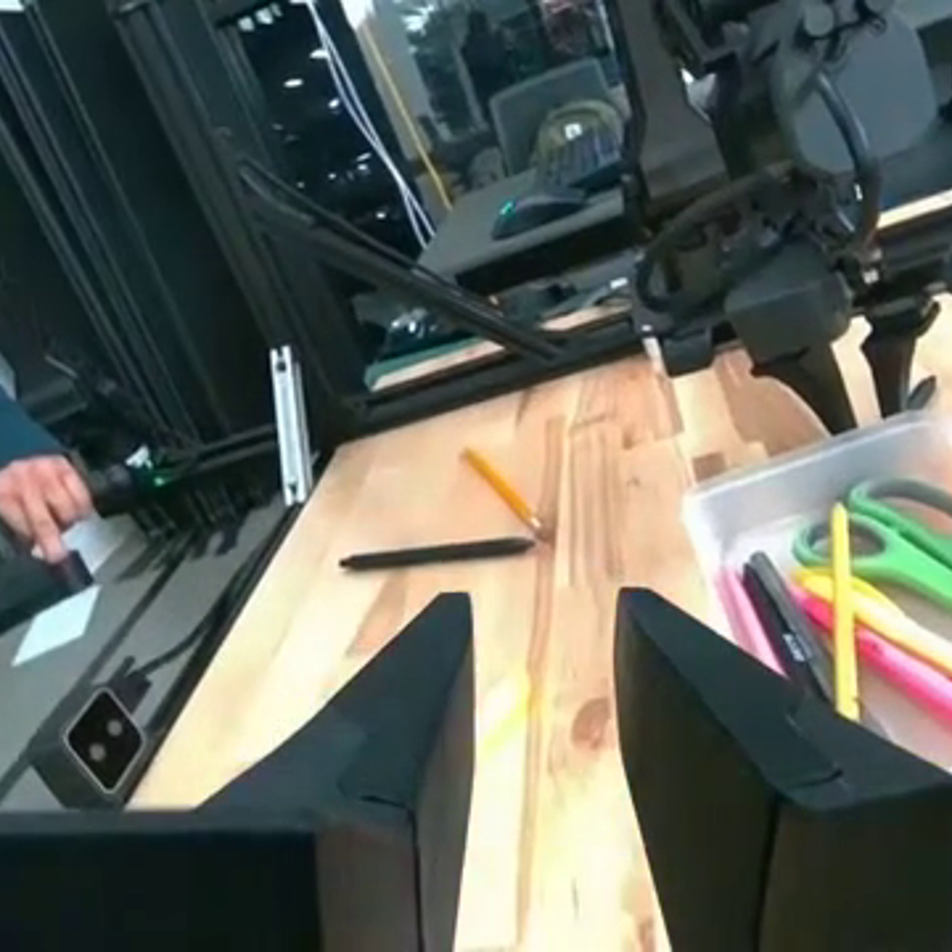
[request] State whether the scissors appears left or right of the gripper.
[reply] right
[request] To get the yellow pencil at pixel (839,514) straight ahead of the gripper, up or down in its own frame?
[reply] down
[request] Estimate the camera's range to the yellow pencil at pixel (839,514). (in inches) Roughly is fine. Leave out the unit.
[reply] 16
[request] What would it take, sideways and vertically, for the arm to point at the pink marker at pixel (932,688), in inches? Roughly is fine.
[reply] right 6, down 5
